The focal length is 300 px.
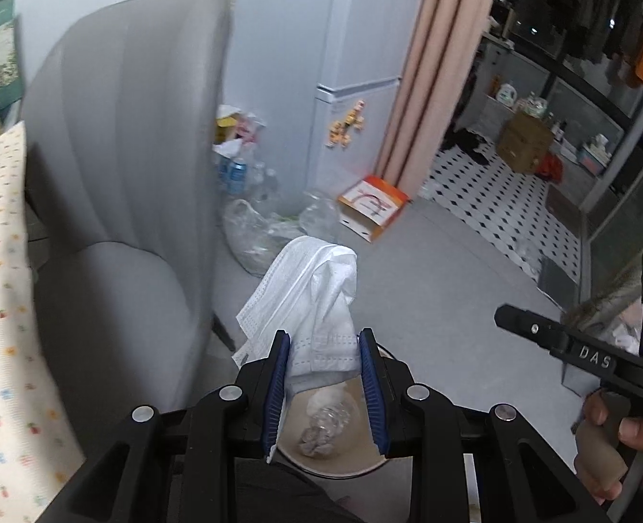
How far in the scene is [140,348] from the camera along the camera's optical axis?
38.6 cm

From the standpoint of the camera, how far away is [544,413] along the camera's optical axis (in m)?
0.801

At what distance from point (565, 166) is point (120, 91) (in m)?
3.001

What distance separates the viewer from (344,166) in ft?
3.429

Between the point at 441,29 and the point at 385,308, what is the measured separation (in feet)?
3.367

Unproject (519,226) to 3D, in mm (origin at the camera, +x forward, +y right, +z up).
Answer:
(1459, 1180, 213)

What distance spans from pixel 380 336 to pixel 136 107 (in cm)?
90.6

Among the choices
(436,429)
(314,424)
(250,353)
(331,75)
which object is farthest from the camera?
(331,75)

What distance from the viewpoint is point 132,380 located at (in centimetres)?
35.3

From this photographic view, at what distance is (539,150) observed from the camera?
173.9 cm

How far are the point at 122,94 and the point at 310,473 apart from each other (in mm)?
623

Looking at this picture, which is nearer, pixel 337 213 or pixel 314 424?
pixel 314 424

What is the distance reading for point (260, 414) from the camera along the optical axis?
7.2 centimetres

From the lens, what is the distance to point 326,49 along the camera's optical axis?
2.072 feet

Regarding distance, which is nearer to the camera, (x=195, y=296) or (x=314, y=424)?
(x=195, y=296)

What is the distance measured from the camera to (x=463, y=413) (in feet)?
0.227

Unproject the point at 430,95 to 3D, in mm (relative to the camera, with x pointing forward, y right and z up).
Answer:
(934, 413, 630)

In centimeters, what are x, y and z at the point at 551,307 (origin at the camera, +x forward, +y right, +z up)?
(112.4, 114.7, -22.6)

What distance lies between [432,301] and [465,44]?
3.142 feet

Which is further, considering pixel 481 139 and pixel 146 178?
pixel 481 139

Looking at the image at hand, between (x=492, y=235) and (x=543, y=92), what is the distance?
167.8 centimetres

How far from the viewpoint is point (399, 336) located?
3.116ft

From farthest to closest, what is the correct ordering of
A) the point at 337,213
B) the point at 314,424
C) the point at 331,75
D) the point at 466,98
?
1. the point at 466,98
2. the point at 337,213
3. the point at 331,75
4. the point at 314,424
